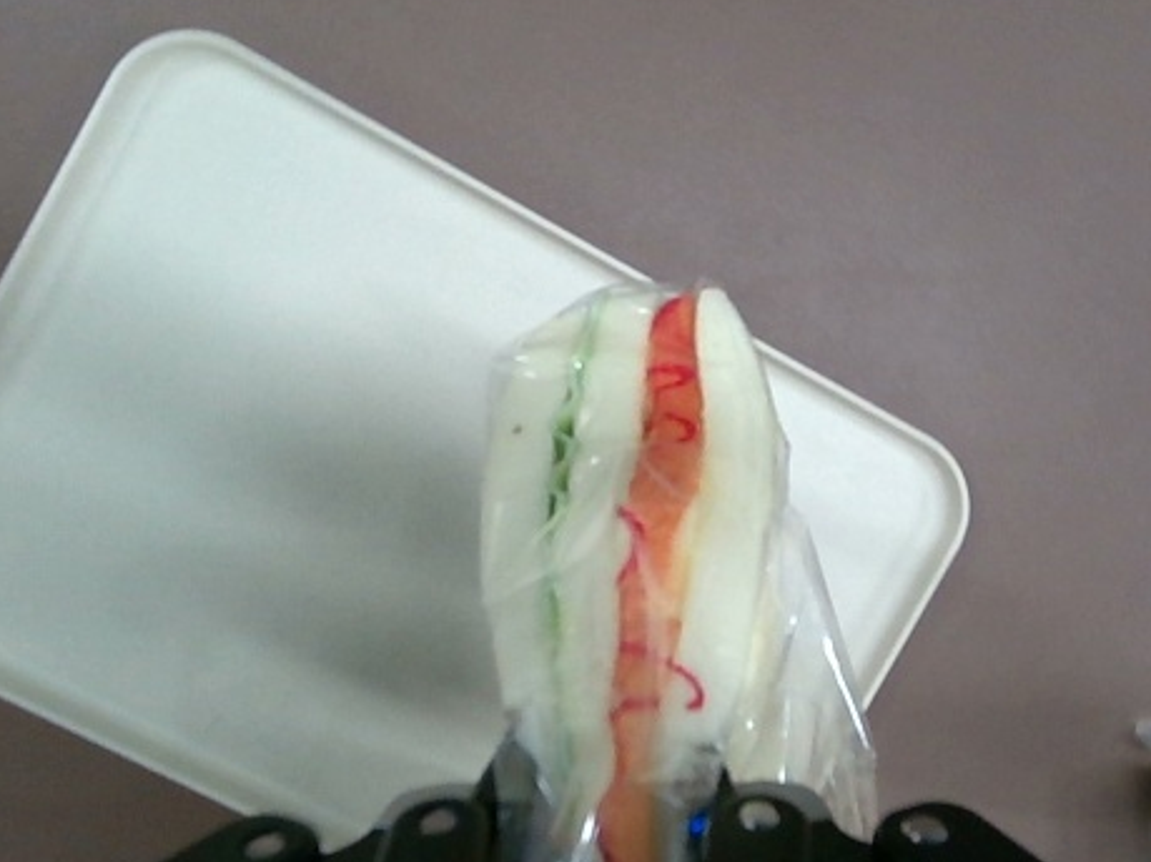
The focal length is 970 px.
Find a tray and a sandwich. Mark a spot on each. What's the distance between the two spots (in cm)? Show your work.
Tray: at (196, 479), depth: about 38.5 cm
Sandwich: at (635, 555), depth: about 14.9 cm
Offset across the image: about 18.8 cm
Depth offset = 38.5 - 14.9 = 23.6 cm
Total distance = sqrt(offset across the image^2 + depth offset^2) = sqrt(18.8^2 + 23.6^2) = 30.2 cm
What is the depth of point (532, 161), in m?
0.388
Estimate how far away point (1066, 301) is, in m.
0.411
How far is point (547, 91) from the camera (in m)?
0.387
